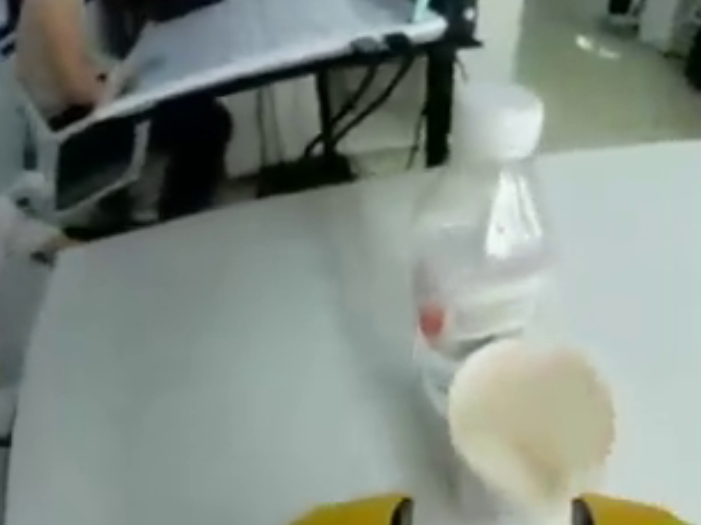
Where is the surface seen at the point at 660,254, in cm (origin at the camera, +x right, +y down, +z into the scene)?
(24.7, -0.7, 33.5)

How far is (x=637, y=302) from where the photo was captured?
30.1 cm

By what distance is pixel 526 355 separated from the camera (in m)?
0.192

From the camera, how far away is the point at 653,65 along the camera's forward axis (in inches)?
104.68

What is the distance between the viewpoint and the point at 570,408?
0.173 metres

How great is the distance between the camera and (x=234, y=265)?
0.374 metres

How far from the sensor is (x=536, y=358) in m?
0.191

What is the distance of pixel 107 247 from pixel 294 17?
26.0 centimetres

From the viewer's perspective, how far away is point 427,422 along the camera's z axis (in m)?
0.257

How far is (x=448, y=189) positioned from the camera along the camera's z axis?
0.590ft

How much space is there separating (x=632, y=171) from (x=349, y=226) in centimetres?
29.4

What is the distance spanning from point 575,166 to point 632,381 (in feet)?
0.853

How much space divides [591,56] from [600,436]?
10.874ft

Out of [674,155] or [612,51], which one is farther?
[612,51]

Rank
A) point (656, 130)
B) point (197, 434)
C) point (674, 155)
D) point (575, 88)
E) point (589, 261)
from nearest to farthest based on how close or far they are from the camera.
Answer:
1. point (197, 434)
2. point (589, 261)
3. point (674, 155)
4. point (656, 130)
5. point (575, 88)

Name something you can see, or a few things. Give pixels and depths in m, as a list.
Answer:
- paper cup (531,415): 0.174 m
- bottle (483,236): 0.171 m

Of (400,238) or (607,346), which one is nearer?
(607,346)

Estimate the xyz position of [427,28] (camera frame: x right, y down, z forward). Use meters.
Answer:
(0.048, -0.171, 0.325)
